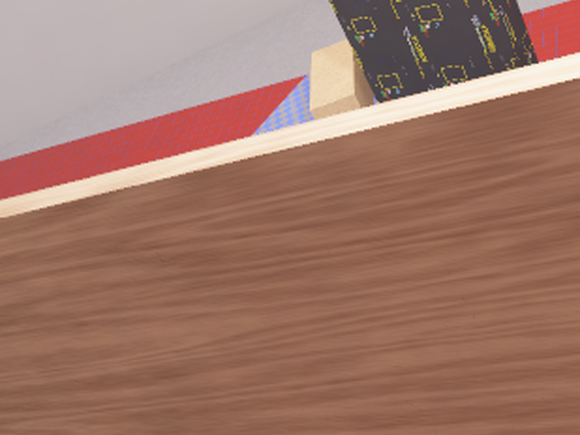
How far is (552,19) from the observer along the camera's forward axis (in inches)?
54.89

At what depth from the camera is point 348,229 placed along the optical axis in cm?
54.0

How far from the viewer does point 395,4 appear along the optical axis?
1.201 meters

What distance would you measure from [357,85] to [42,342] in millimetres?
777

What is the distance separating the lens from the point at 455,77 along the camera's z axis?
1.247 metres

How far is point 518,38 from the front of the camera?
120.2 centimetres

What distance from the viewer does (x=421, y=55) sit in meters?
1.242

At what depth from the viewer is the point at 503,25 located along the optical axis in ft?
3.823

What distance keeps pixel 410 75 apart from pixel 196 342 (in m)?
0.723

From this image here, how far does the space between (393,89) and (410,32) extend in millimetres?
100

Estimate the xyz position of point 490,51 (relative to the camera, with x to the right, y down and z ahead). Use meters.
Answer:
(0.245, -0.203, 1.196)

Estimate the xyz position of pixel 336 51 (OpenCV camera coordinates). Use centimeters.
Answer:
(6.9, -24.5, 142.3)

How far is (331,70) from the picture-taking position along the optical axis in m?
1.388

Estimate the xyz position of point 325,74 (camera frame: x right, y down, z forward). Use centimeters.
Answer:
(5.1, -20.6, 138.7)

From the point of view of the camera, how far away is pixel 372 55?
50.16 inches
